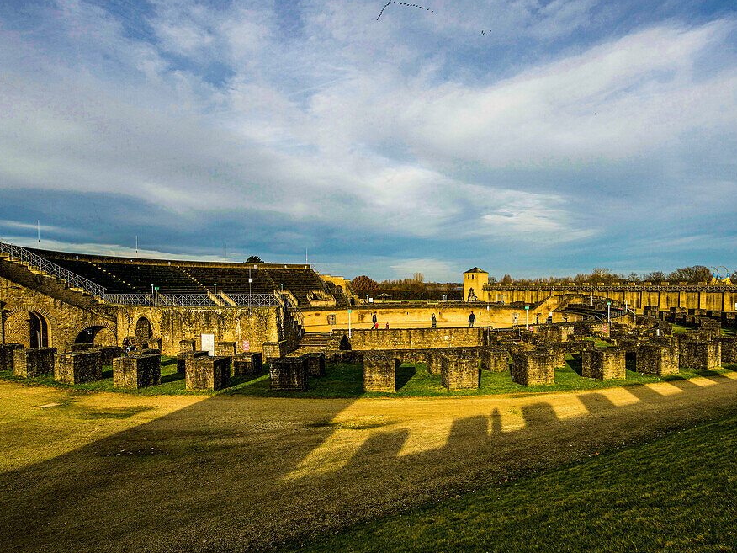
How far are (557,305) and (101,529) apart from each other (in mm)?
46847

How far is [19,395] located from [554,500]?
716 inches

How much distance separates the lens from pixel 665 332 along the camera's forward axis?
2535 cm

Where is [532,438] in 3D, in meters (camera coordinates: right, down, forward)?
(3.82, 3.79, 9.28)

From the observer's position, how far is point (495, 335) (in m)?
23.7

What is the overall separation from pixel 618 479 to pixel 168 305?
2670 centimetres

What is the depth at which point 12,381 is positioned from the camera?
16.9 metres

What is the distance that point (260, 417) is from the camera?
11.6 metres

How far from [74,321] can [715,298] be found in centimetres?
7076

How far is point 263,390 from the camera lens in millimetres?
14723

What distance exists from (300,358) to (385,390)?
3460 mm

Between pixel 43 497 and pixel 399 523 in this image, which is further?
pixel 43 497

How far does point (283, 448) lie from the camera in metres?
9.20

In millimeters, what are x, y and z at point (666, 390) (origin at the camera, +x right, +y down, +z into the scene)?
(9983, 3855, 13441)

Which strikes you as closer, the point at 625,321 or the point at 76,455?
the point at 76,455

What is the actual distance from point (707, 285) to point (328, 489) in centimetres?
7087

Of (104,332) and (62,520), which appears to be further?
(104,332)

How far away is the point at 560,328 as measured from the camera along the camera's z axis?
2345 cm

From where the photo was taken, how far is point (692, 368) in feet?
54.5

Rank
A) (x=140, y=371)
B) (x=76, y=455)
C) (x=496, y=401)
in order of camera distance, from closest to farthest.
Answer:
1. (x=76, y=455)
2. (x=496, y=401)
3. (x=140, y=371)

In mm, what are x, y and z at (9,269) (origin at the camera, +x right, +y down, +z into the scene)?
(-22036, -376, 23821)

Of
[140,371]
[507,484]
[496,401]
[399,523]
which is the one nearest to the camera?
[399,523]

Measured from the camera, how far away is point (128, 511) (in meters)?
6.66
